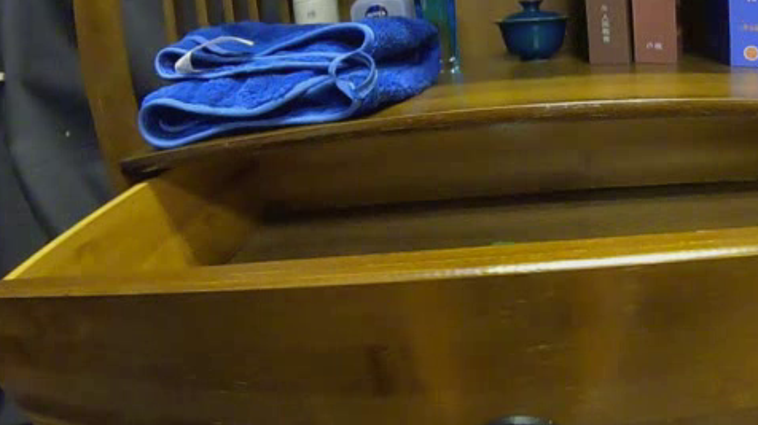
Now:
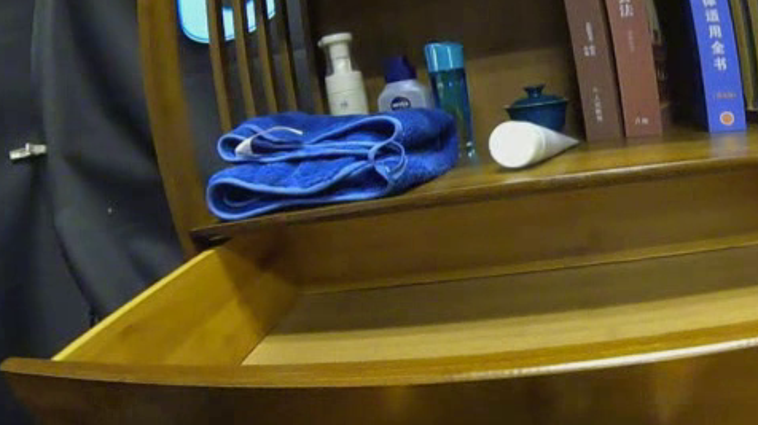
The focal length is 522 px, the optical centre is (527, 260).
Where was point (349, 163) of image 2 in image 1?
[306, 78]
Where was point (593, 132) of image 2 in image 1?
[597, 54]
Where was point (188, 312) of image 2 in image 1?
[114, 263]
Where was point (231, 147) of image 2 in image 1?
[170, 62]
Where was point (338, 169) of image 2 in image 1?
[292, 85]
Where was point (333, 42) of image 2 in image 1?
out of view
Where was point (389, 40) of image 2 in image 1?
out of view
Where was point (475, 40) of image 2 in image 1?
out of view
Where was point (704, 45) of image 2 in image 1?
out of view
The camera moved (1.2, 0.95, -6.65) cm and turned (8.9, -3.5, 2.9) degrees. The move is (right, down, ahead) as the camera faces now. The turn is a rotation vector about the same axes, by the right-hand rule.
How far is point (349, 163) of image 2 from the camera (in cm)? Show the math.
In image 1: (306, 78)
Lens distortion: too large to triangulate
Estimated depth ≈ 35.2 cm
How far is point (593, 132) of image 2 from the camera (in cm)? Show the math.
In image 1: (597, 54)
Lens distortion: too large to triangulate
Estimated depth ≈ 51.7 cm
